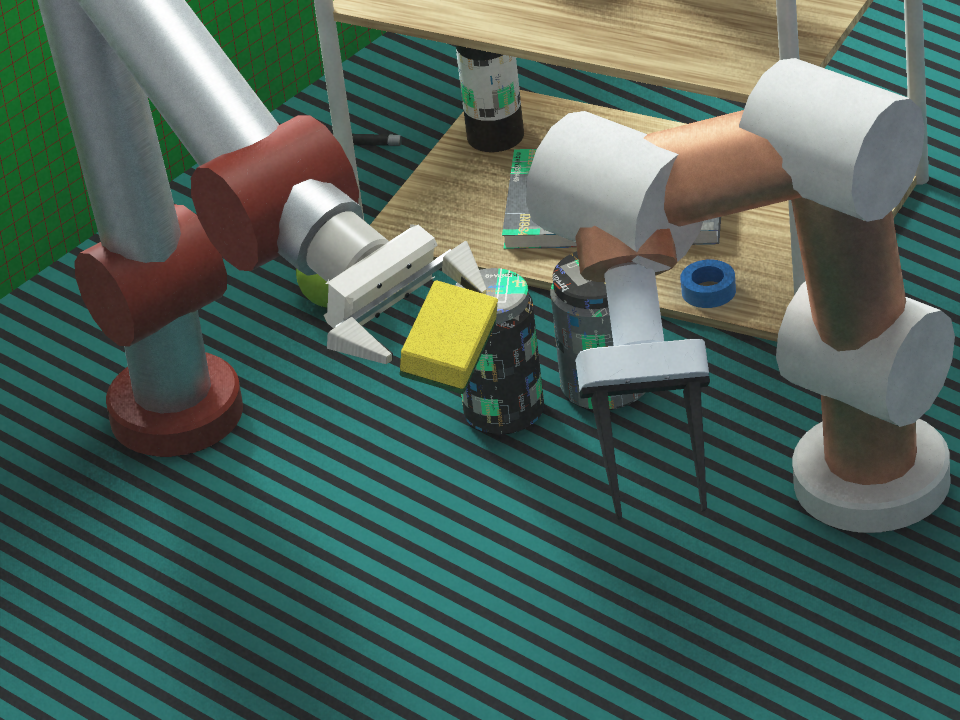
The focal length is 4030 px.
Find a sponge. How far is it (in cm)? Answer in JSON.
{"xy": [448, 337], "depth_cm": 331.8}
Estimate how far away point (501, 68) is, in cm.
411.0
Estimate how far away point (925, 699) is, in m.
3.482
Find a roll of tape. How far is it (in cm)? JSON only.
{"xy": [711, 292], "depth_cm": 391.6}
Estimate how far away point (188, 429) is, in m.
3.824
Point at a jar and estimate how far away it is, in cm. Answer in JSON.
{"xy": [506, 362], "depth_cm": 376.2}
